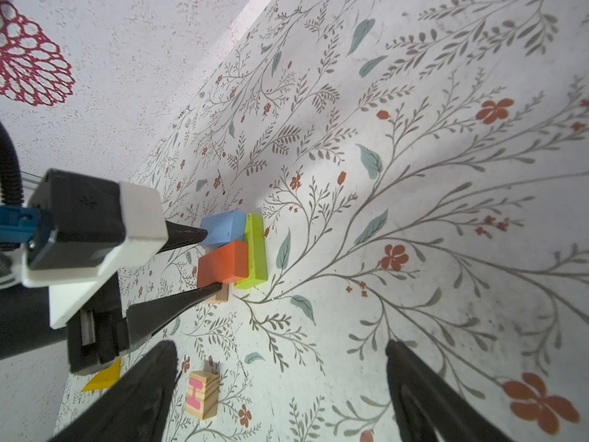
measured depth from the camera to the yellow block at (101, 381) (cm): 36
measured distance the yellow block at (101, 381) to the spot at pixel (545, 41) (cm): 57
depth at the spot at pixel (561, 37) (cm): 13
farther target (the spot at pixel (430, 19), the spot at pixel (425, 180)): spot at pixel (430, 19)
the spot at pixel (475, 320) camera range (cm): 12
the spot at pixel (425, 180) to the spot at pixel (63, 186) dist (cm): 18
